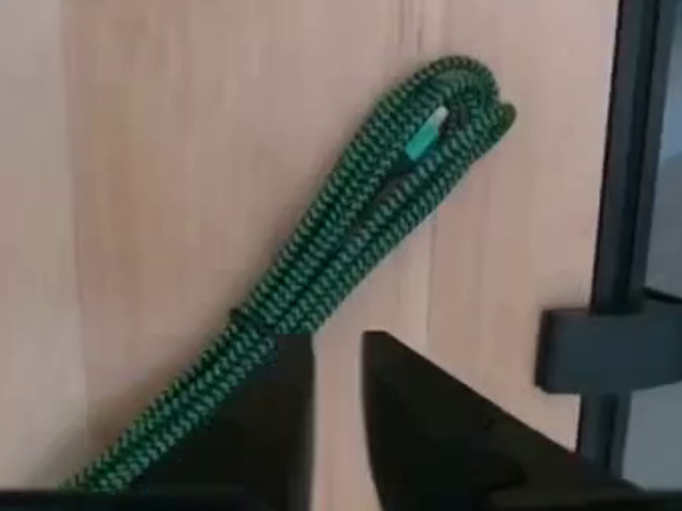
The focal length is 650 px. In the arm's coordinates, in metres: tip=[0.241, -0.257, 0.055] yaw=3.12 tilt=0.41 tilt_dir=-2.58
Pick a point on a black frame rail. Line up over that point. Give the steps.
Black frame rail: at (630, 184)
Spot straight below the gripper: (239, 297)
Error right in the image ≈ 0.129 m
Error up in the image ≈ 0.029 m
Image right, in the arm's axes = (cos(yaw), sin(yaw)) = (cos(3.12), sin(3.12)) = (-1.000, 0.022)
Image up, in the arm's axes = (-sin(yaw), cos(yaw)) = (-0.022, -1.000)
Move = error right * image right + error up * image up = 0.129 * (-1.000, 0.022) + 0.029 * (-0.022, -1.000) = (-0.130, -0.026) m
Target = tip + move = (0.241, -0.257) + (-0.130, -0.026) = (0.111, -0.283) m
Distance to move = sqrt((-0.130)^2 + (-0.026)^2) = 0.133 m
Lined up to begin with (within 0.02 m)? 0.133 >= 0.02, so no
